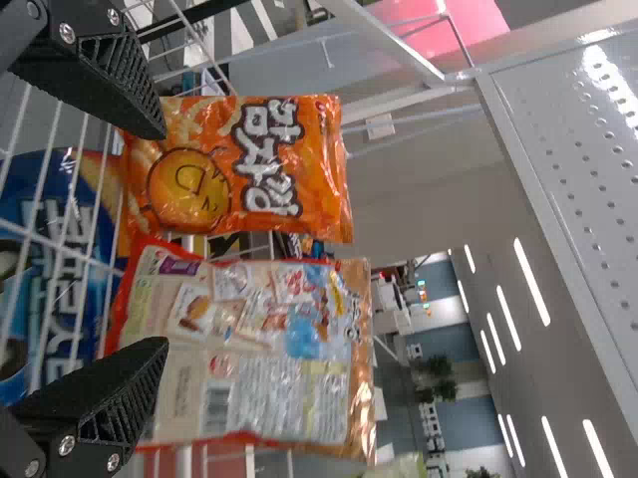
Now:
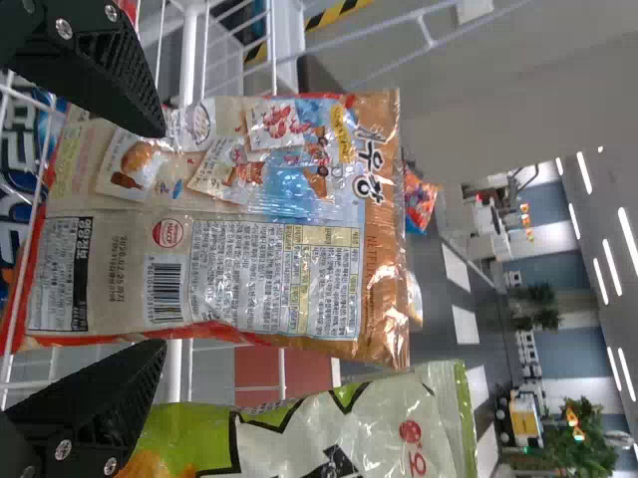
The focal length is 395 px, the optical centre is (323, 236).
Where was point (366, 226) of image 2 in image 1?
[351, 361]
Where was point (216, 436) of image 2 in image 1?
out of view
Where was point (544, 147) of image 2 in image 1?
[443, 242]
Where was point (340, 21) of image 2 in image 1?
hidden
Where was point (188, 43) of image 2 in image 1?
hidden
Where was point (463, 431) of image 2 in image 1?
out of view
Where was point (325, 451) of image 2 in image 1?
out of view
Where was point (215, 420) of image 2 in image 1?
out of view
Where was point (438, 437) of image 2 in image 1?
out of view
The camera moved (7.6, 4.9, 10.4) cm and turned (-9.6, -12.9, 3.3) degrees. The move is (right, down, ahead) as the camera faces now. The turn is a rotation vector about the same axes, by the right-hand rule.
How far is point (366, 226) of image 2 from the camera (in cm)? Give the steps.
Same point in image 1: (351, 361)
Lens distortion: small
Corrected for the turn = (351, 361) rotated by (9.6, 12.9, -3.3) degrees = (446, 290)
Shift in x = 446 - 366 = 80 px
Pixels from centre = 446 - 323 = 123 px
Depth = (focal length · move right - pixels from centre · move ahead) / shift = (395 · 7.6 - 123 · 10.4) / 80 = (3002 - 1279.2) / 80 = 1722.8 / 80 = 21.5 cm
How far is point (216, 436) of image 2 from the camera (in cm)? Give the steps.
Same point in image 1: out of view, so can't triangulate
Depth ≈ 19.0 cm
